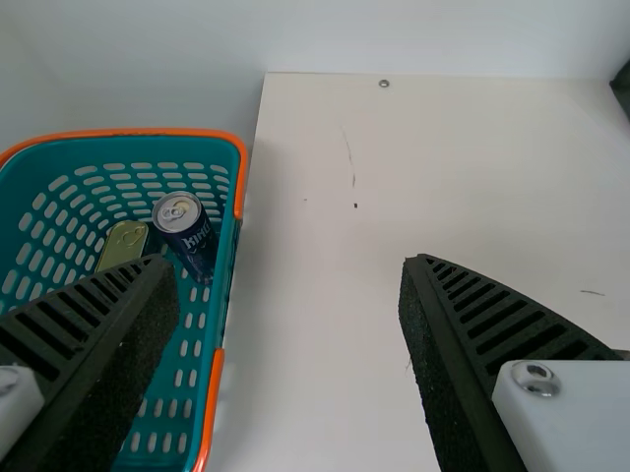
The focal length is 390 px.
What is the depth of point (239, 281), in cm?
39.9
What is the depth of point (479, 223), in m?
0.428
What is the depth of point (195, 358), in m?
0.499
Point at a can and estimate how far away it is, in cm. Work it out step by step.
Location: (188, 231)
Endpoints: (172, 249), (211, 226)
Span in the image = sqrt((211 - 172)^2 + (249 - 226)^2) = 45 px
Real span ≈ 5.1 cm
Depth = focal length * real span / span in the image = 390 * 5.1 / 45 = 44.2 cm
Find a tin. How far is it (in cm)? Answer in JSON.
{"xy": [123, 243], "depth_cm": 53.1}
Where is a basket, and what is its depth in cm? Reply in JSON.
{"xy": [224, 285], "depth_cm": 34.2}
